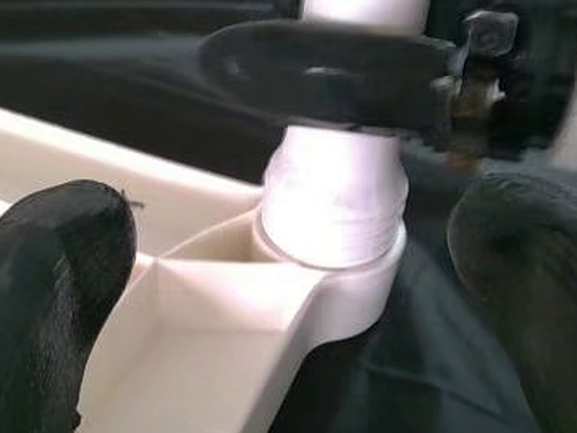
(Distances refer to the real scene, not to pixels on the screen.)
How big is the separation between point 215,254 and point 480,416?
0.339 feet

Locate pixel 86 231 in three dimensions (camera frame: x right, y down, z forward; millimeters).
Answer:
(-26, 2, 83)

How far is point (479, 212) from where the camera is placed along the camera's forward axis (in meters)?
0.096

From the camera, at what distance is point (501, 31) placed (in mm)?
163

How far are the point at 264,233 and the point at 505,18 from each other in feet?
0.344

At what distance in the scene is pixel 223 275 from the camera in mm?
215

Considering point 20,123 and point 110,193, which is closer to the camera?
point 110,193

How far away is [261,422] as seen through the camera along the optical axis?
20.3 cm

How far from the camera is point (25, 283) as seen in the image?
0.067m

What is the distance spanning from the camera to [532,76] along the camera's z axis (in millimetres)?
164

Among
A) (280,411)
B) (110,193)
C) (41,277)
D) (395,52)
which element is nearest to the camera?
(41,277)

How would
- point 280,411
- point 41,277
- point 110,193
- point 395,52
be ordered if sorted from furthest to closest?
1. point 280,411
2. point 395,52
3. point 110,193
4. point 41,277

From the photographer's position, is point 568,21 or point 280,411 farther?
point 280,411

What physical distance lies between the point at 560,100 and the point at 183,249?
0.123 m

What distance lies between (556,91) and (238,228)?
0.113 metres

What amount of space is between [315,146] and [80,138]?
11.7cm

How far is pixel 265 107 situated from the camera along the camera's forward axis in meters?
0.173

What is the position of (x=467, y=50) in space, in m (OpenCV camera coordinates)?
(0.046, -0.042, 0.168)

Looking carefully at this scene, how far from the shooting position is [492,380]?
23.8cm

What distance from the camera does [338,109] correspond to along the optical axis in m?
0.165

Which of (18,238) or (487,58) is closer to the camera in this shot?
(18,238)

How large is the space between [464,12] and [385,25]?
0.022 m

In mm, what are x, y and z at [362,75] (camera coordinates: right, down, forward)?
(18, -35, 159)
